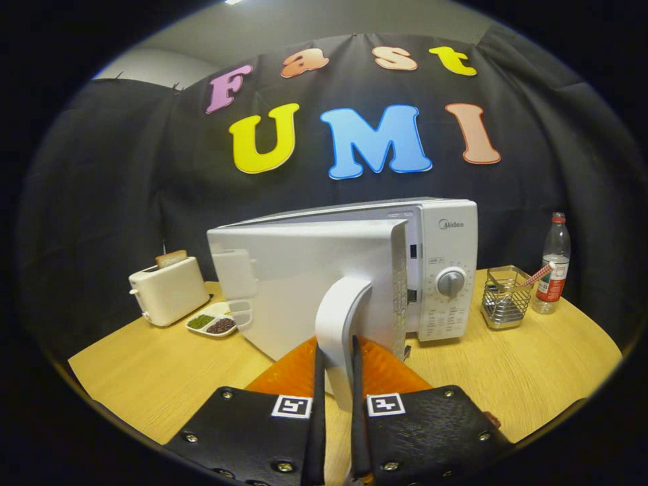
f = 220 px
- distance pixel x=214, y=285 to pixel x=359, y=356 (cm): 80.0
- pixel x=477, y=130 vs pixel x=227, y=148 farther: pixel x=227, y=148
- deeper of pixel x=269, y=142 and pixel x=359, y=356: pixel x=269, y=142
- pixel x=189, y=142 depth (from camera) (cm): 80.1
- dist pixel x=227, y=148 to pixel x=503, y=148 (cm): 106.0
